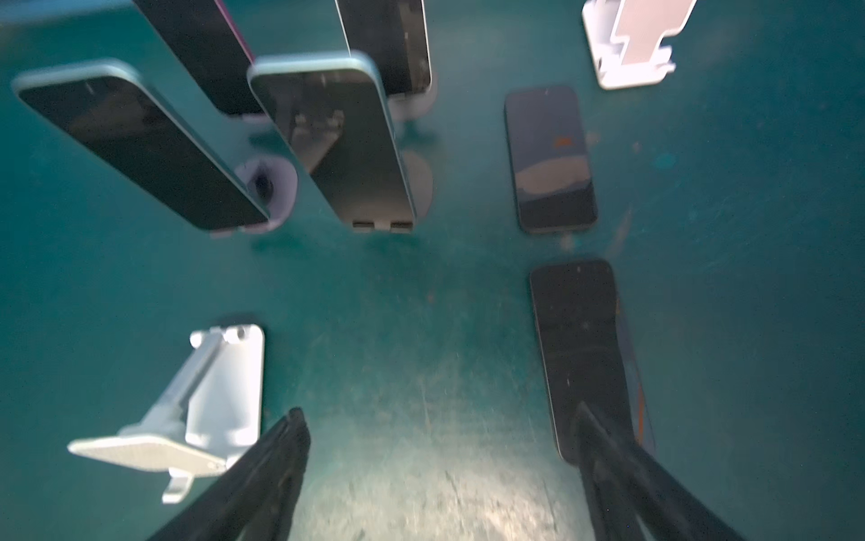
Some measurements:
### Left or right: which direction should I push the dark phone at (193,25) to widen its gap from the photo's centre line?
Left.

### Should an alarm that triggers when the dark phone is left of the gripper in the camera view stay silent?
No.

